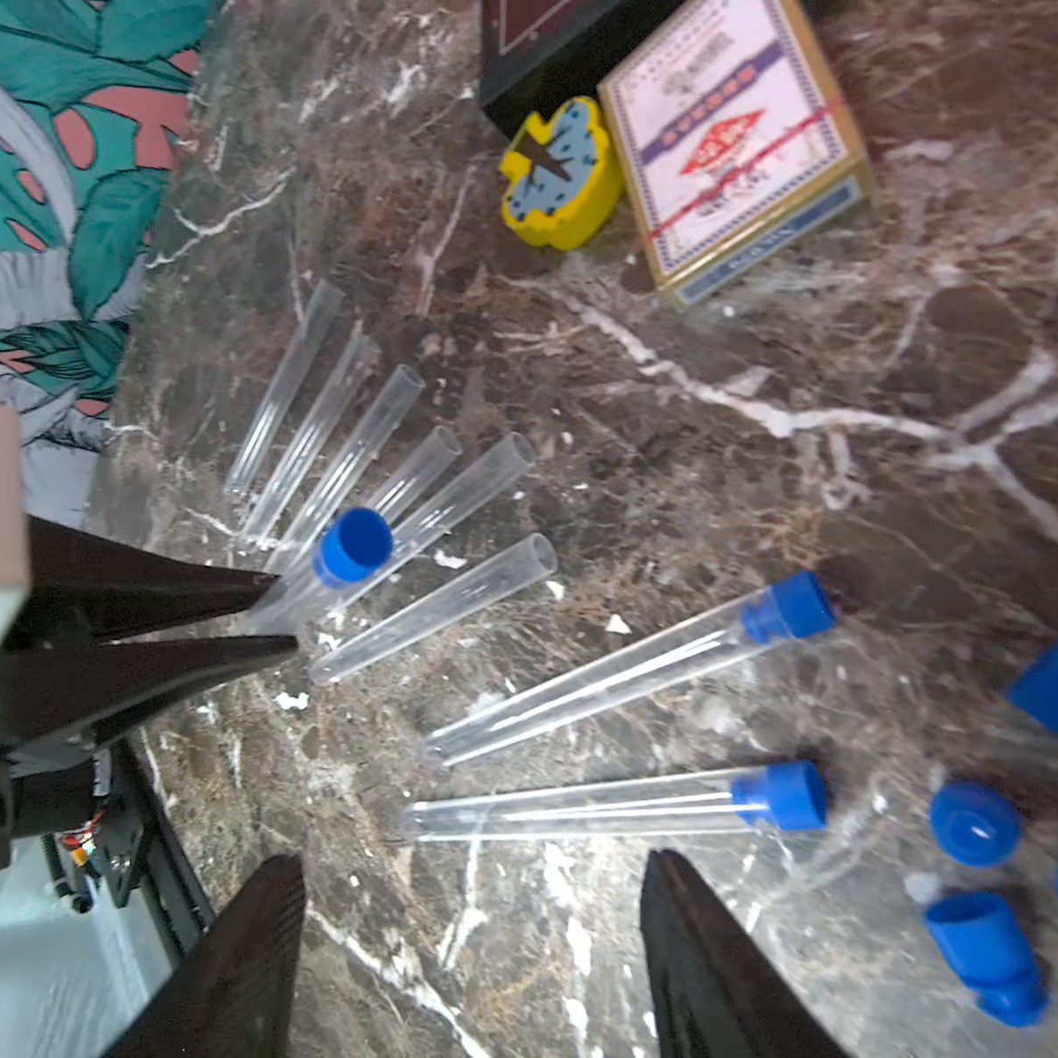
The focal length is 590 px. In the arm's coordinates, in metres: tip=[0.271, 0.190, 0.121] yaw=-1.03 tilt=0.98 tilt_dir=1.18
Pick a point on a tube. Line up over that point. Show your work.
Tube: at (731, 633)
Where the gripper would land: (711, 810)
Offset right in the image ≈ 0.011 m
Offset up in the image ≈ 0.047 m
Image right, in the arm's axes = (cos(yaw), sin(yaw)) = (cos(-1.03), sin(-1.03)) = (0.515, -0.857)
Image up, in the arm's axes = (-sin(yaw), cos(yaw)) = (0.857, 0.515)
Move = offset right · image right + offset up · image up = 0.011 · (0.515, -0.857) + 0.047 · (0.857, 0.515) = (0.046, 0.015) m
Target = tip + move = (0.271, 0.190) + (0.046, 0.015) = (0.317, 0.205) m
Distance to move = √(0.046² + 0.015²) = 0.048 m
Lined up before moving (within 0.02 m)? 0.048 ≥ 0.02, so no
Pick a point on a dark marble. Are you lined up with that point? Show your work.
Dark marble: at (990, 409)
Where the gripper would land: (711, 810)
Offset right in the image ≈ 0.078 m
Offset up in the image ≈ 0.093 m
Image right, in the arm's axes = (cos(yaw), sin(yaw)) = (cos(-1.03), sin(-1.03)) = (0.515, -0.857)
Image up, in the arm's axes = (-sin(yaw), cos(yaw)) = (0.857, 0.515)
Move = offset right · image right + offset up · image up = 0.078 · (0.515, -0.857) + 0.093 · (0.857, 0.515) = (0.120, -0.019) m
Target = tip + move = (0.271, 0.190) + (0.120, -0.019) = (0.391, 0.171) m
Distance to move = √(0.120² + (-0.019)²) = 0.121 m
Lined up (within 0.02 m)? 0.121 ≥ 0.02, so no
